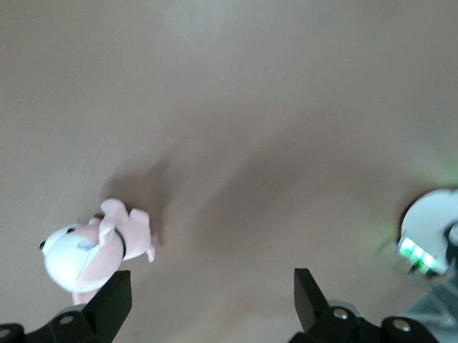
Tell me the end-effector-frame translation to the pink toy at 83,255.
It's 0.198 meters to the left, 0.085 meters down and 0.223 meters forward in the gripper's frame.

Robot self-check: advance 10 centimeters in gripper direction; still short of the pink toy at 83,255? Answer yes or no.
Yes.

